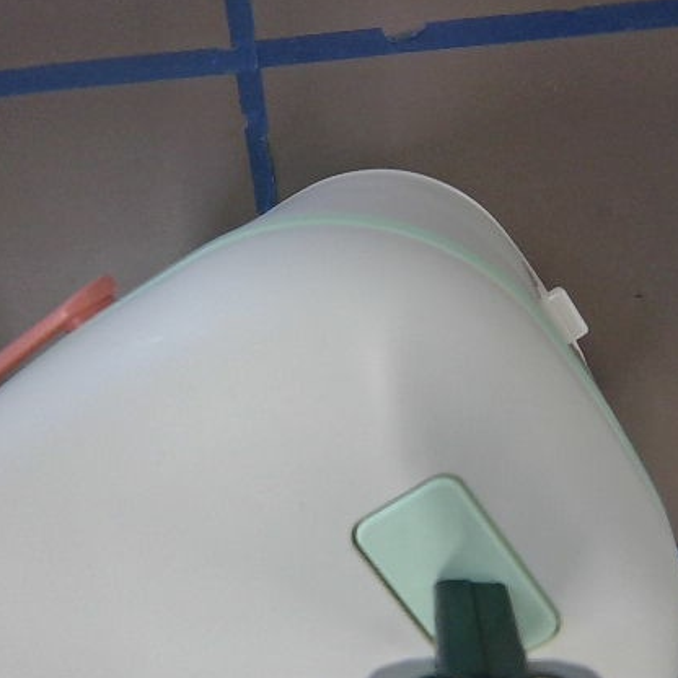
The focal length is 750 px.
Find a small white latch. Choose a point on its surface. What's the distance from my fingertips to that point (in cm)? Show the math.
Where the fingertips would meet: pixel (471, 633), depth ≈ 16.0 cm
Small white latch: pixel (579, 326), depth ≈ 24.3 cm
Forward = object depth − fingertip depth = 24.3 − 16.0 = 8.3 cm
Right of the fingertips ≈ 4.0 cm
Down from the fingertips ≈ -6.8 cm
Total distance = √(forward² + right² + down²) = √(8.3² + 4.0² + (-6.8)²) = 11.5 cm
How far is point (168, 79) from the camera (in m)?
0.30
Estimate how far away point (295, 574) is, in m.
0.15
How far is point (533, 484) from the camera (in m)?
0.15
